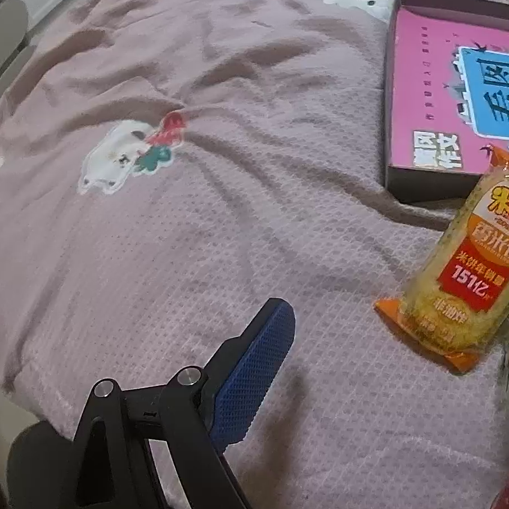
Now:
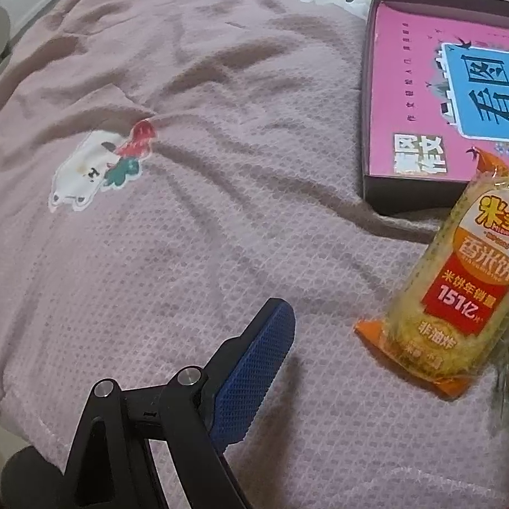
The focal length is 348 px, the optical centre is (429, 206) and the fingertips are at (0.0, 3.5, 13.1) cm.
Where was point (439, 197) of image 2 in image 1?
[455, 188]
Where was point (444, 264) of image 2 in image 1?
[458, 246]
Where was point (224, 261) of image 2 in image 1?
[256, 240]
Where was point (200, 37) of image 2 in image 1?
[227, 35]
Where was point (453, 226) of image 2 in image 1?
[467, 214]
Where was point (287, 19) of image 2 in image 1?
[311, 20]
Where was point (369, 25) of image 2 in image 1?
[390, 27]
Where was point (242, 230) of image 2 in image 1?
[273, 214]
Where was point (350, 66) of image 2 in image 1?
[373, 67]
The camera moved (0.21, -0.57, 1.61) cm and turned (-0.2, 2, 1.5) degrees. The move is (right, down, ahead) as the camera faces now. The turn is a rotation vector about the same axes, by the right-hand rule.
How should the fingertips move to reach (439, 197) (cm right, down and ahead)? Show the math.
In image 1: (455, 188)
Lens distortion: too large to triangulate
Depth by eye ≈ 16.7 cm
Right of the camera = (x - centre x) * depth / focal length = (439 - 429) * 16.7 / 348 = 0.5 cm
Down from the camera = (y - centre y) * depth / focal length = (197 - 206) * 16.7 / 348 = -0.4 cm
From the fingertips = (right, down, depth) - fingertips = (0.5, -0.4, 16.7) - (0.0, 3.5, 13.1) = (0.5, -3.9, 3.6) cm
Would closing now pinch that exact spot? no
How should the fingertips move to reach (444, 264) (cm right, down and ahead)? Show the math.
In image 1: (458, 246)
Lens distortion: small
With the camera's turn undone = (458, 246) rotated by (0.2, -2, -1.5) degrees = (447, 244)
Disparity in y = 244 - 264 = -20 px
Pixels from centre = 244 - 206 = 38 px
Depth = (focal length * move down - pixels from centre * move ahead) / disparity = (348 * (-0.57) - 38 * 1.61) / (-20) = (-198.36 - 61.18) / (-20) = -259.54 / (-20) = 13.0 cm
Right of the camera = (x - centre x) * depth / focal length = (444 - 429) * 13.0 / 348 = 0.6 cm
Down from the camera = (y - centre y) * depth / focal length = (264 - 206) * 13.0 / 348 = 2.2 cm
From the fingertips = (right, down, depth) - fingertips = (0.6, 2.2, 13.0) - (0.0, 3.5, 13.1) = (0.6, -1.3, -0.1) cm
Would closing now pinch that exact spot? maybe
